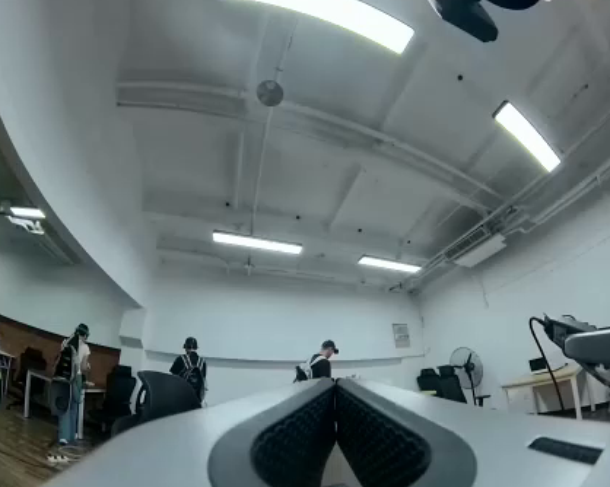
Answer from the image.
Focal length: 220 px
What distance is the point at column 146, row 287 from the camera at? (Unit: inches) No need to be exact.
137 inches
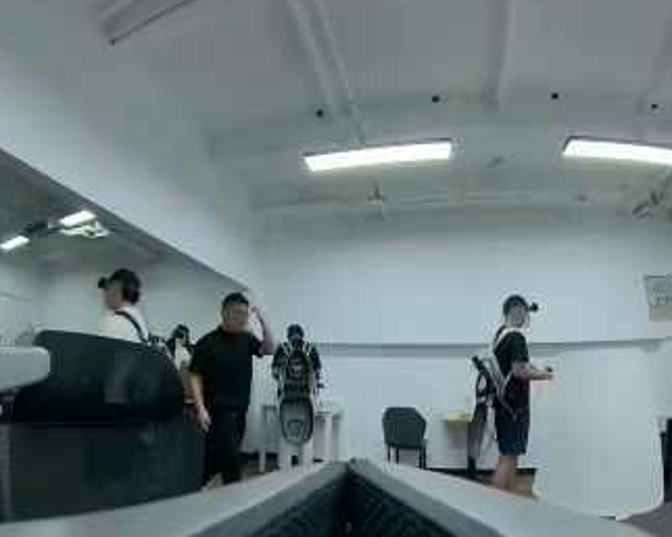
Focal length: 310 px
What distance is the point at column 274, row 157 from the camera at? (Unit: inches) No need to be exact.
128 inches
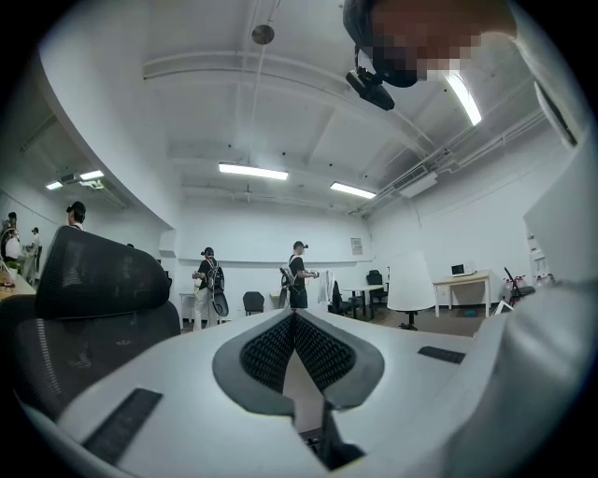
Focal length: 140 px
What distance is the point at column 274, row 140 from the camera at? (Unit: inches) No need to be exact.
93 inches
